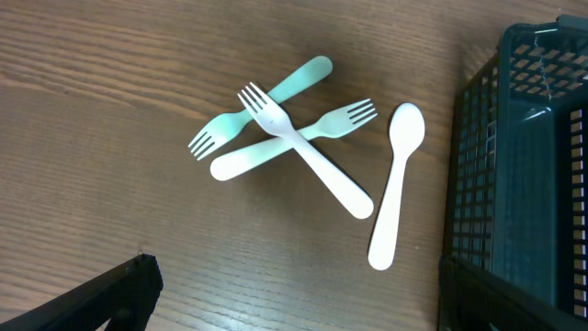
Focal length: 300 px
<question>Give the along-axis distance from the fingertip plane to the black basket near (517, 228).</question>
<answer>About 14.9 cm</answer>
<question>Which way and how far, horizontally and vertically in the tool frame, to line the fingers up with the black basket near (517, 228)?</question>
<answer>20.5 cm right, 9.9 cm down</answer>
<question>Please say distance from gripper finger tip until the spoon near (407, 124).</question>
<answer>About 23.3 cm</answer>
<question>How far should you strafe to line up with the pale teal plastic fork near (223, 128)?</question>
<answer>6.6 cm left</answer>
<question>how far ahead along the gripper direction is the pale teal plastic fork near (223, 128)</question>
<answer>About 19.0 cm</answer>
